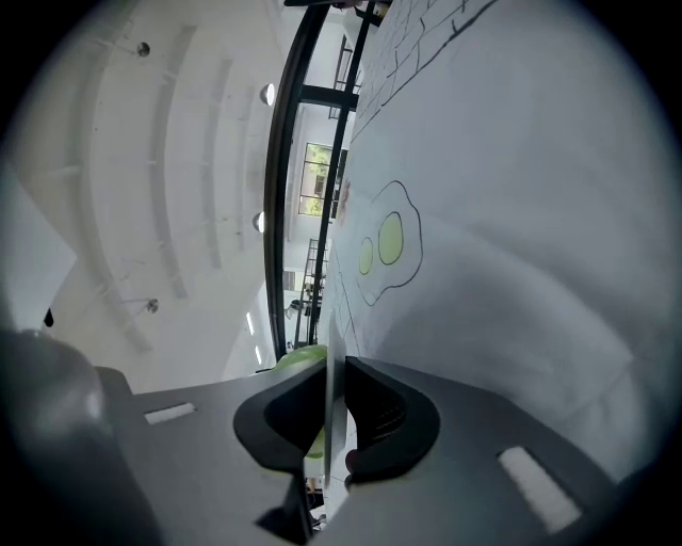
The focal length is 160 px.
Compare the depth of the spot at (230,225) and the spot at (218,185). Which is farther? the spot at (230,225)
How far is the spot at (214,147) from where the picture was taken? 2.31 meters
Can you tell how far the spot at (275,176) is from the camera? 0.49 meters
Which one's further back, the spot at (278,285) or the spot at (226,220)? the spot at (226,220)
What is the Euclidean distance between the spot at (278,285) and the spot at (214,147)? 3.96 meters
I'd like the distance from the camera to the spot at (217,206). 3.01 meters
